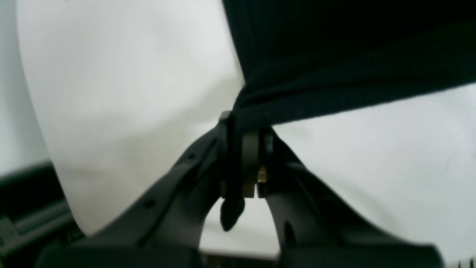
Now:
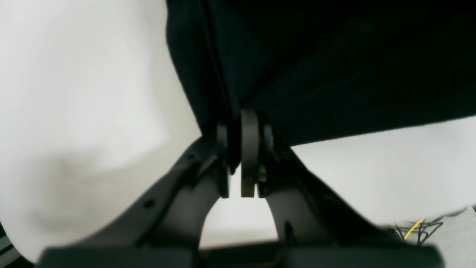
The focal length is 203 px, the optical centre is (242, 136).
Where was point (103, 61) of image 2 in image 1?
[163, 126]
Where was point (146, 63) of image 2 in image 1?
[191, 134]
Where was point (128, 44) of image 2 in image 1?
[181, 121]
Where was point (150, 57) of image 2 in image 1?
[194, 132]
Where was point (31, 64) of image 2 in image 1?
[117, 120]
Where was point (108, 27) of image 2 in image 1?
[169, 108]
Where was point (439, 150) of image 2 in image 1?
hidden
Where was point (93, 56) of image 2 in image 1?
[158, 122]
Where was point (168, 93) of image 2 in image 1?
hidden
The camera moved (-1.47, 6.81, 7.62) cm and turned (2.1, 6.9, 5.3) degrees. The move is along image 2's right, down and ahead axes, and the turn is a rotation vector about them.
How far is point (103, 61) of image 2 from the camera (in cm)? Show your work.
In image 1: (163, 126)
Lens distortion: small
Without the rotation = (163, 126) rotated by (-2.1, -6.9, -5.3) degrees = (133, 142)
Parallax in y = 142 - 61 = 81 px
Pixels from centre = 142 - 136 = 6 px
Depth = (focal length × move down - pixels from centre × move ahead) / parallax = (203 × 6.81 - 6 × 7.62) / 81 = (1382.43 - 45.72) / 81 = 1336.71 / 81 = 16.5 cm
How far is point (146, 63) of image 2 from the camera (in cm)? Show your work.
In image 1: (191, 134)
Lens distortion: small
Without the rotation = (191, 134) rotated by (-2.1, -6.9, -5.3) degrees = (164, 148)
Parallax in y = 148 - 63 = 85 px
Pixels from centre = 148 - 136 = 12 px
Depth = (focal length × move down - pixels from centre × move ahead) / parallax = (203 × 6.81 - 12 × 7.62) / 85 = (1382.43 - 91.44) / 85 = 1290.99 / 85 = 15.2 cm
